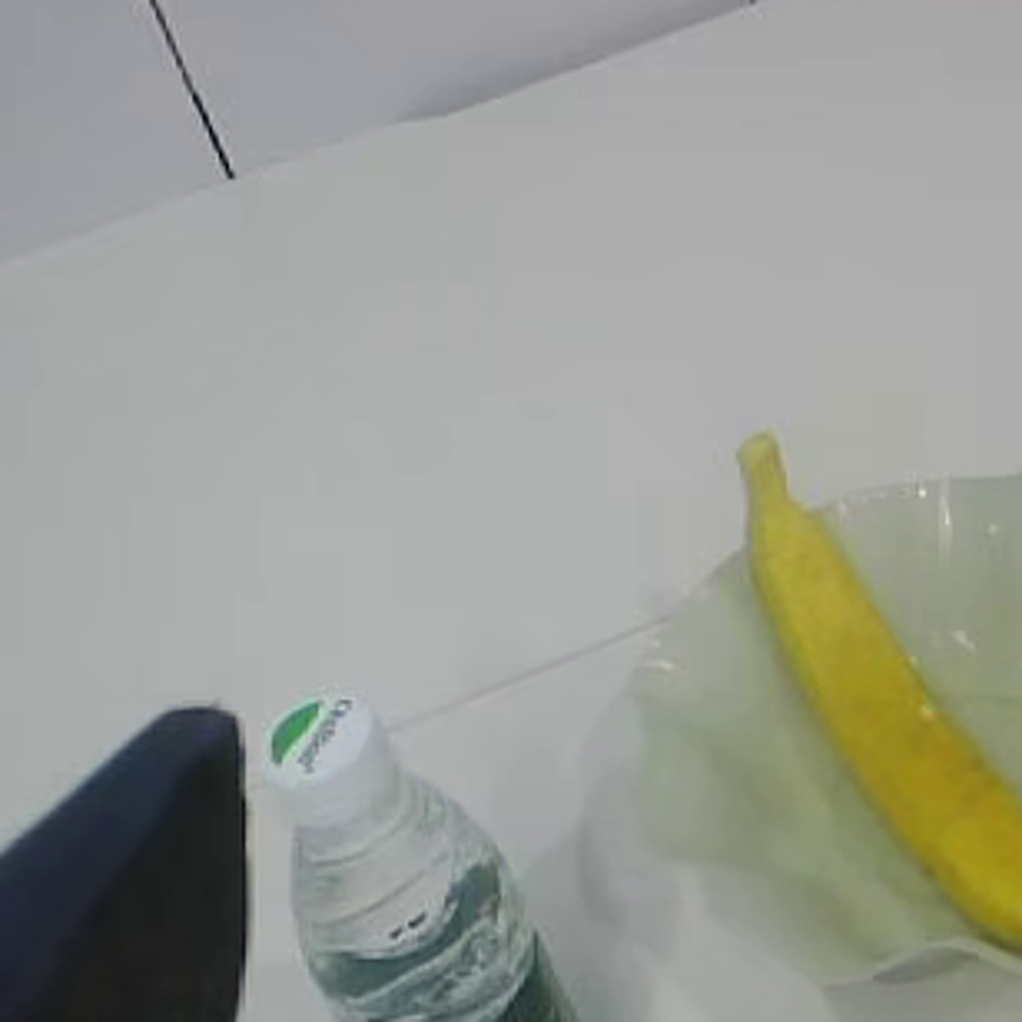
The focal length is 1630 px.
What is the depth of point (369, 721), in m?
0.411
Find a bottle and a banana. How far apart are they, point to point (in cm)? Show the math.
Bottle: at (426, 957), depth ≈ 42.6 cm
Banana: at (927, 778), depth ≈ 52.8 cm
Gap across the image ≈ 15.2 cm
Depth gap = 52.8 - 42.6 = 10.2 cm
Total distance = √(gap across the image² + depth gap²) = √(15.2² + 10.2²) = 18.3 cm
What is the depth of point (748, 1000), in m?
0.520
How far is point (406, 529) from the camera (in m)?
0.765
